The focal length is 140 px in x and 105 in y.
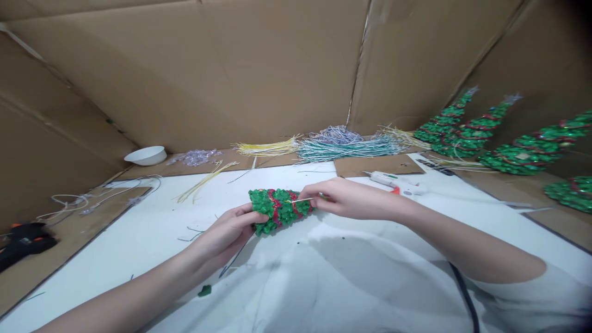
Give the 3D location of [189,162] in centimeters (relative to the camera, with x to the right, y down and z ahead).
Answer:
(-35.9, -2.2, 49.6)

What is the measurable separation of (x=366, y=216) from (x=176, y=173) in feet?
1.796

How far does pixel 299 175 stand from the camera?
41.2cm

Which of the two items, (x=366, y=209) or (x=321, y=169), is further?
(x=321, y=169)

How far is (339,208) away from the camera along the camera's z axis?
6.76 inches

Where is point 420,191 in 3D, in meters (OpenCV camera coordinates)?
(0.263, 0.066, 0.303)

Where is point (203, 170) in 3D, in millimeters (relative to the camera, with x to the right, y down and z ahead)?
(-288, 14, 458)

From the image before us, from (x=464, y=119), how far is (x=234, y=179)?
71.5 cm

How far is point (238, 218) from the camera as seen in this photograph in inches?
7.31

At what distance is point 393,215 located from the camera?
0.150 m

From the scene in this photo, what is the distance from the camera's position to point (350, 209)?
16.4 centimetres

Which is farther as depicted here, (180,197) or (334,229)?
(180,197)

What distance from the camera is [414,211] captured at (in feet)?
0.486

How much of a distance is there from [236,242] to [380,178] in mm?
332

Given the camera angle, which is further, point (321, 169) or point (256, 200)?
point (321, 169)

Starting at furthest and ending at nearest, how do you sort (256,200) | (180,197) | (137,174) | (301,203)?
(137,174)
(180,197)
(301,203)
(256,200)

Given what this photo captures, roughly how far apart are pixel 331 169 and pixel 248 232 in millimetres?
299

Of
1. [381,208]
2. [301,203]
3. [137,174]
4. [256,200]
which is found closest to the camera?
[381,208]

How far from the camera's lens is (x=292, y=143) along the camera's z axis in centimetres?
53.6

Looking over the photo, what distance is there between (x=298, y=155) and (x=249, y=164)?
16.4 cm

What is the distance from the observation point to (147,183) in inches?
16.93

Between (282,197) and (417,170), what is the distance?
1.170 ft

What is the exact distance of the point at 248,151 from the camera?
533mm
